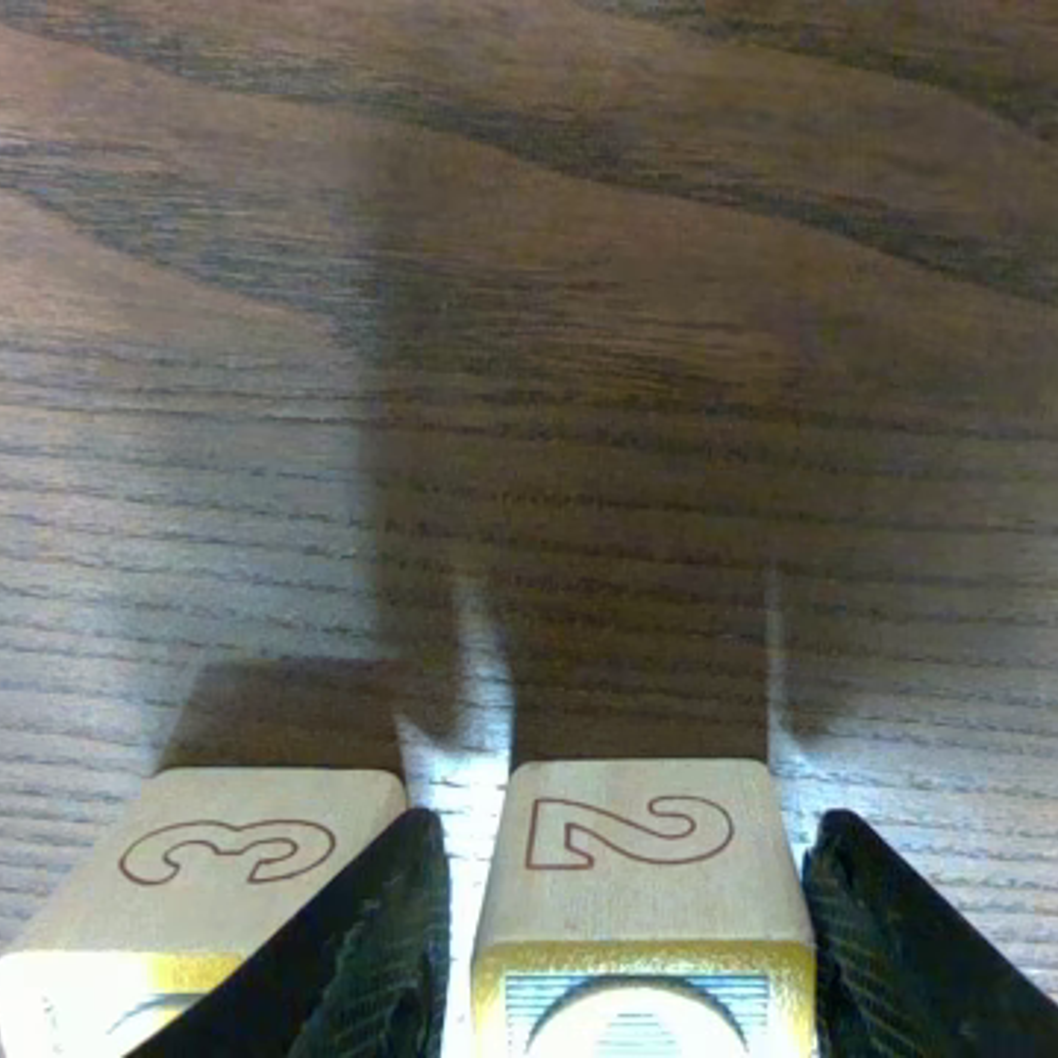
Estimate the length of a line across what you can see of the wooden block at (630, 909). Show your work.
Physical span: about 2.7 cm
Endpoints: (483, 909), (803, 909)
Span in the image = 803 - 483 = 320 px
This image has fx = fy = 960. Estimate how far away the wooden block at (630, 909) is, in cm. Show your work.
Depth = focal length * physical span / span in the image = 960 * 2.7 / 320 = 8.1 cm
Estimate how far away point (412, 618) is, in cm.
10.4
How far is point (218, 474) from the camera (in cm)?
9.9
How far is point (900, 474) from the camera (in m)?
0.099
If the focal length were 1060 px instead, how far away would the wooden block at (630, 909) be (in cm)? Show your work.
Depth = focal length * physical span / span in the image = 1060 * 2.7 / 320 = 8.9 cm
